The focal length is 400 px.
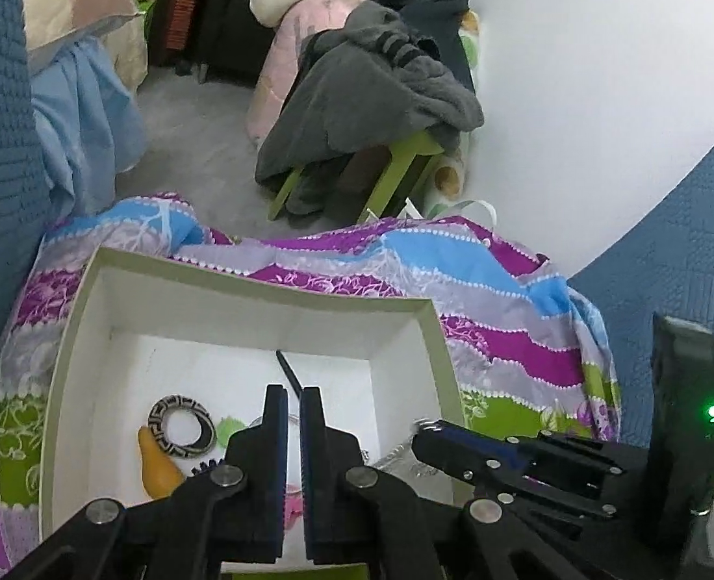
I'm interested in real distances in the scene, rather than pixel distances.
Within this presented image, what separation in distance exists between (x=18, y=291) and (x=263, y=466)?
0.937 ft

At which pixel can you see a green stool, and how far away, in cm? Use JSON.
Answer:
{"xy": [397, 176], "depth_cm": 83.0}

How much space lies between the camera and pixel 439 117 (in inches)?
28.07

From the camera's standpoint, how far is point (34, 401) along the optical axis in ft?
0.519

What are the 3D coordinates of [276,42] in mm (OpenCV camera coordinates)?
(-213, -745, 1019)

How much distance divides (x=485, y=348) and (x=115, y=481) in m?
0.410

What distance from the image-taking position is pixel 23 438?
0.472ft

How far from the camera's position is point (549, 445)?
0.596ft

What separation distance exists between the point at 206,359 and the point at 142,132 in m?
0.432

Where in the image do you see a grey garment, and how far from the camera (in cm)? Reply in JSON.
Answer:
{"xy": [364, 104], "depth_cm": 73.2}

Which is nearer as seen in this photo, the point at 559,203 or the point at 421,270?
the point at 421,270

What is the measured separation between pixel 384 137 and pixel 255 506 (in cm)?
76.0

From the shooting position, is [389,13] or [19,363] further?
[389,13]

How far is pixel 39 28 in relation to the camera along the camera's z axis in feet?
0.672

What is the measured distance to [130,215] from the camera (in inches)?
12.10

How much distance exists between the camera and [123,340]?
28.1cm

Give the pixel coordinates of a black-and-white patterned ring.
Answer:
(180, 427)

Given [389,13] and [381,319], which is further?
[389,13]

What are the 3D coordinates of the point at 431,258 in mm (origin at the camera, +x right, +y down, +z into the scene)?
(97, -40, 508)

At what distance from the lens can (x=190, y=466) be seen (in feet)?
0.827
